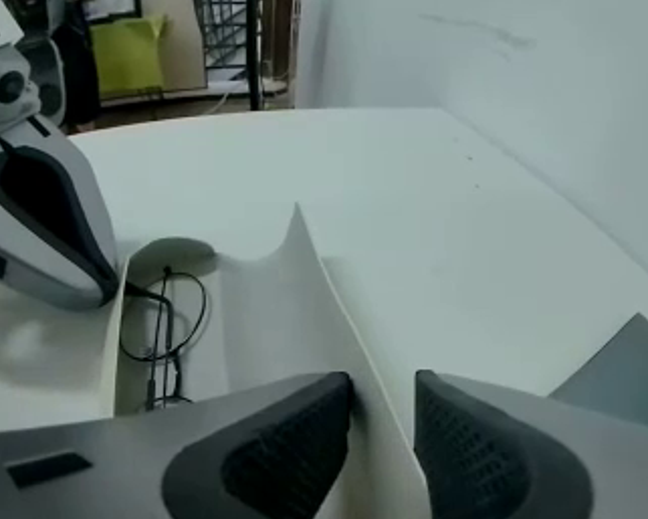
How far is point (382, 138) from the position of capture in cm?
34.1

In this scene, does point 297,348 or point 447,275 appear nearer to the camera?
point 297,348

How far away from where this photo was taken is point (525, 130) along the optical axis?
0.303m

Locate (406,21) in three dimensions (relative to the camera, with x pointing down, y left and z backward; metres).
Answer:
(-0.474, -0.151, -0.482)

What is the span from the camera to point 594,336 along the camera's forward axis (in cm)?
15.9

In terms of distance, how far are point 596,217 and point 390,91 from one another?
20.22 inches

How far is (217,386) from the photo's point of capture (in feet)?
0.490

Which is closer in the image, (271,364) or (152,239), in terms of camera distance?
(271,364)

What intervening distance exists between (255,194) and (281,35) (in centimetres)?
276.3

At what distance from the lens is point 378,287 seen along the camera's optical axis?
7.56 inches

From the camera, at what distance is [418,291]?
0.190m

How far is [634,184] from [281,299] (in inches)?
12.85

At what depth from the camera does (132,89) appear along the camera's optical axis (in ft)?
5.935

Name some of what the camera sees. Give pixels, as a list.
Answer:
- raised lid (317, 307)

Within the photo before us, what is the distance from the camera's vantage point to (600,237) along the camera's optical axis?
0.229m

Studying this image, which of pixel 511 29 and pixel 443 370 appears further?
pixel 511 29

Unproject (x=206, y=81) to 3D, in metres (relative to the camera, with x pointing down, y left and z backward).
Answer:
(-1.499, 1.071, -2.363)

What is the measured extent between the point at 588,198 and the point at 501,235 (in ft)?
0.445
